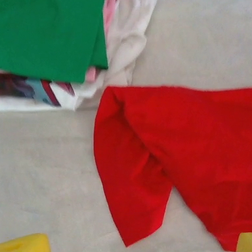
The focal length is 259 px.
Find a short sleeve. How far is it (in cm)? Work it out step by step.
Pixel: (128, 182)
Endpoints: (97, 114), (156, 230)
Apparent size = sqrt((156 - 97)**2 + (230 - 114)**2) = 130 px
Real size ~ 14.4 cm
Depth = focal length * real size / apparent size = 259 * 14.4 / 130 = 28.7 cm
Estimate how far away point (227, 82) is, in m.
0.328
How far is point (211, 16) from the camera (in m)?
0.364
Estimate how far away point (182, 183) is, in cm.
27.9
